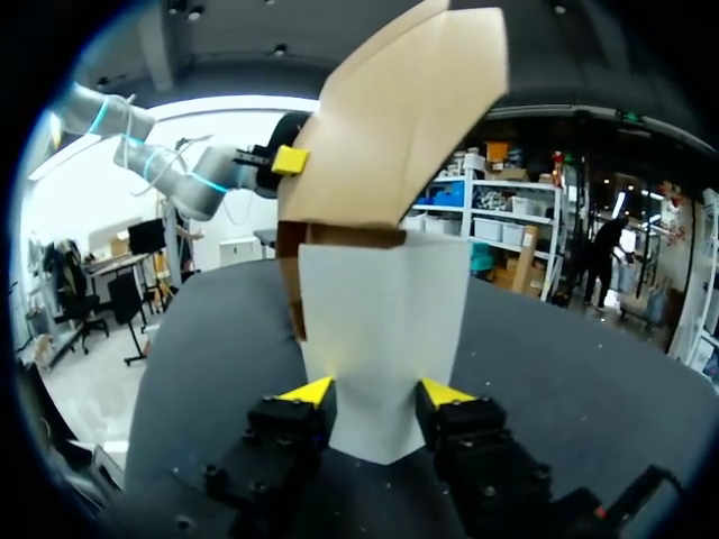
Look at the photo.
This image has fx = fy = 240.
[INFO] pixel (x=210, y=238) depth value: 8 feet.
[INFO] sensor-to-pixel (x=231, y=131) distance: 7 feet.
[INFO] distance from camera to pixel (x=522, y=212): 7 feet.
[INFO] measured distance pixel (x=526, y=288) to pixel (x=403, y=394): 9 feet.
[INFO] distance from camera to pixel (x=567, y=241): 6 feet.
